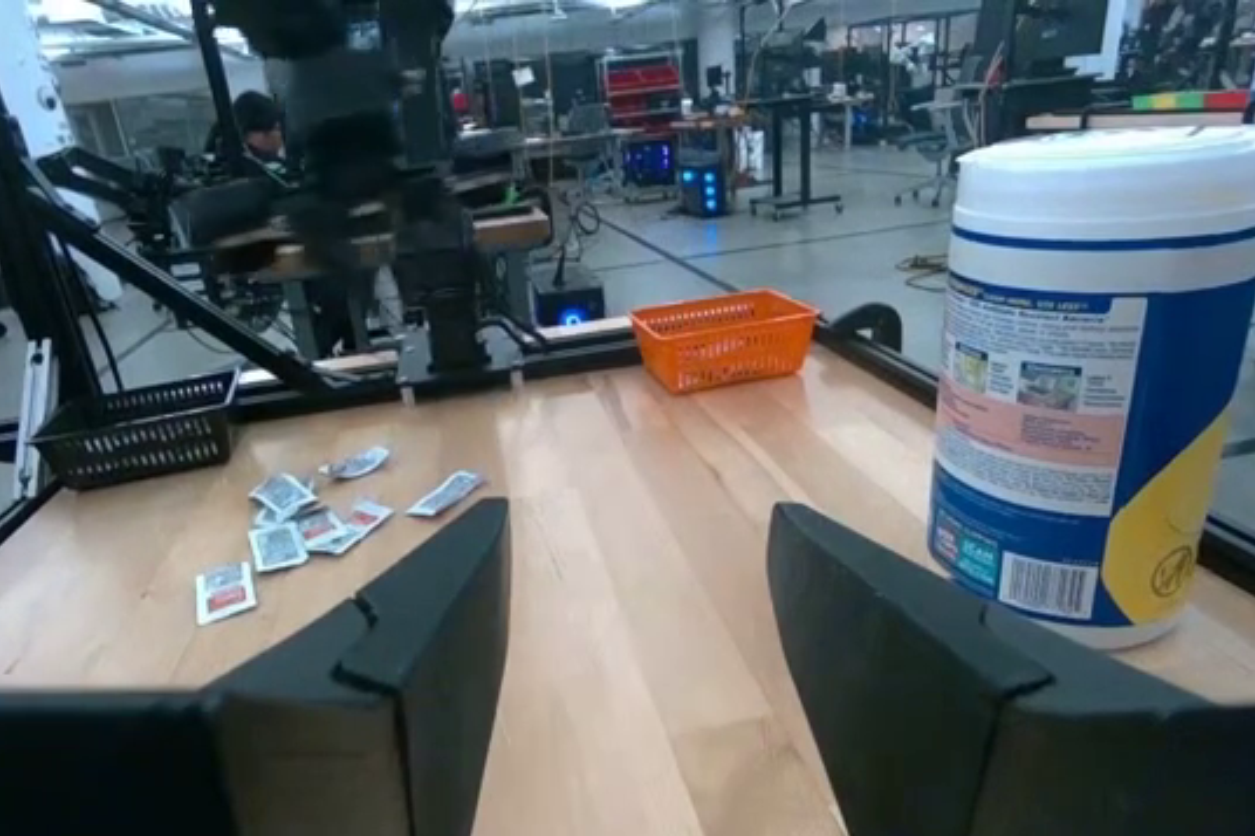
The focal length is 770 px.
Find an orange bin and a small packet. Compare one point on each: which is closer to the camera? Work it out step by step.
Orange bin: at (719, 340), depth ≈ 66.4 cm
Small packet: at (225, 586), depth ≈ 45.6 cm
Compare the depths: 45.6 < 66.4
Answer: small packet
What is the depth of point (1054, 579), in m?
0.33
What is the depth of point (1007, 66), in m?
2.93
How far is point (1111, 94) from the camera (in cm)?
276.0
